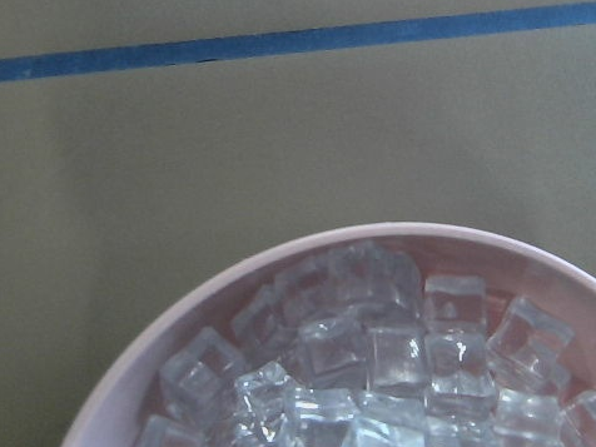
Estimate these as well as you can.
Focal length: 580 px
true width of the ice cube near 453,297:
2.2 cm
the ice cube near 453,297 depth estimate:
21.2 cm
